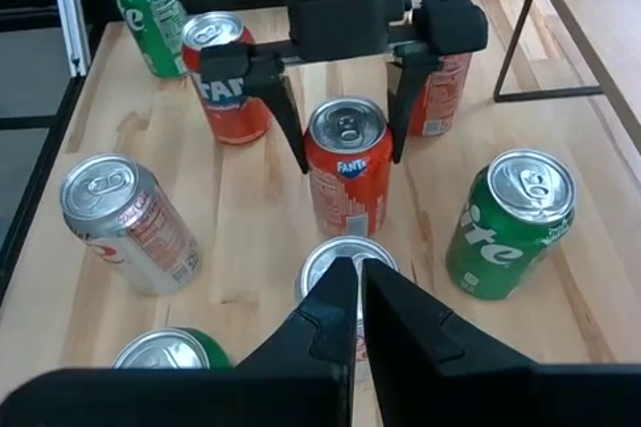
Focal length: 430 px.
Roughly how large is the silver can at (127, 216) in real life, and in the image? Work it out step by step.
Real size ≈ 12.7 cm
Endpoints: (75, 168), (192, 276)
Size in the image = √((192 − 75)² + (276 − 168)²) = 159 px
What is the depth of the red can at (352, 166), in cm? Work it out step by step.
Real size ≈ 5.9 cm
Endpoints: (309, 166), (390, 166)
Size in the image = 390 − 309 = 81 px
Depth = focal length × real size ÷ size in the image = 430 × 5.9 ÷ 81 = 31.3 cm
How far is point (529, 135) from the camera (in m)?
0.440
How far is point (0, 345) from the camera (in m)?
0.356
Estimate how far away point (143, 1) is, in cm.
44.6
